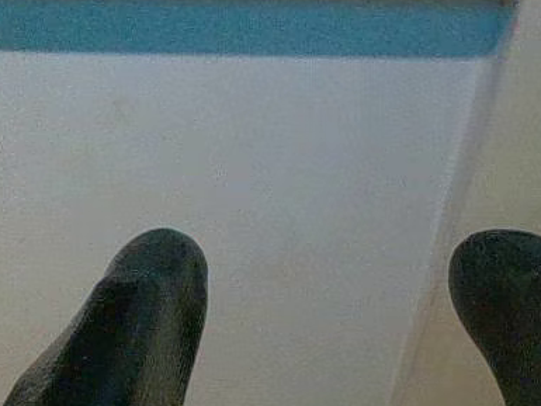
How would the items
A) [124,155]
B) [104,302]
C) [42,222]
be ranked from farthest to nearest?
[42,222], [124,155], [104,302]

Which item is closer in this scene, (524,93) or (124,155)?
(524,93)

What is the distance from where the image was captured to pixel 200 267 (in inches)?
4.04

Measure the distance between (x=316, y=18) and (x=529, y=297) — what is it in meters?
0.15

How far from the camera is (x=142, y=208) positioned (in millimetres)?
280

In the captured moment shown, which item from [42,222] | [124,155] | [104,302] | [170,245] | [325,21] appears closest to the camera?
[104,302]

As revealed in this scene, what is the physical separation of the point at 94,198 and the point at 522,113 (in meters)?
0.20

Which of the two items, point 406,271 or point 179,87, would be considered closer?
point 179,87

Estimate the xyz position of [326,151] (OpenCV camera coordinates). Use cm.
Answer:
(2.5, -2.3, 24.8)

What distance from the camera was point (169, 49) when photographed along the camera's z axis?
0.721 ft

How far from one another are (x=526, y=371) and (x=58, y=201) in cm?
24.7

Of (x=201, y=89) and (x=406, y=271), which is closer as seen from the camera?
(x=201, y=89)

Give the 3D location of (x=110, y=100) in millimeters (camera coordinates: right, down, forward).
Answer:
(-66, -42, 238)

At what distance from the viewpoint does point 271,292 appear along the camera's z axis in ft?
1.04

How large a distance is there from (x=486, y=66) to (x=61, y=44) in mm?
163

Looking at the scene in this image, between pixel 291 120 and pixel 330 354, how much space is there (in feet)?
0.59

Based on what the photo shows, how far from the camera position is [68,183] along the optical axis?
27.2 cm

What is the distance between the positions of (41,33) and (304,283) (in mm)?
176

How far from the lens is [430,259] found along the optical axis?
11.46 inches

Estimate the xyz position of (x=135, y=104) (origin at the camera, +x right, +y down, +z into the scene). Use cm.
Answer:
(-5.6, -4.1, 23.9)

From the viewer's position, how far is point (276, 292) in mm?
317

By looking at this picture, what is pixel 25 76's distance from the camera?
0.23 metres

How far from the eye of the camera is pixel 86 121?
24.7 centimetres
